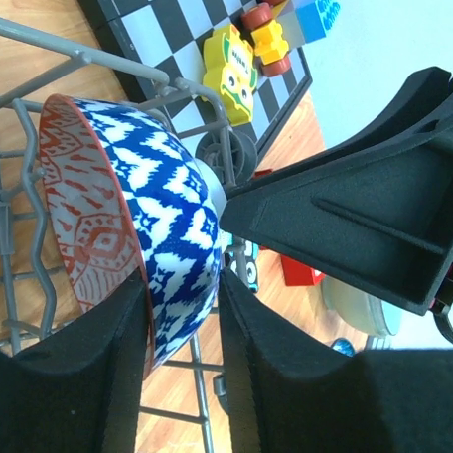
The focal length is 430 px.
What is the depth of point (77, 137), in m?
0.17
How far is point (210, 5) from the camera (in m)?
0.35
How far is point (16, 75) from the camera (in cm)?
22.3
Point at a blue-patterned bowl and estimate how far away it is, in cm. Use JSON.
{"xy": [132, 212], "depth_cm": 12.3}
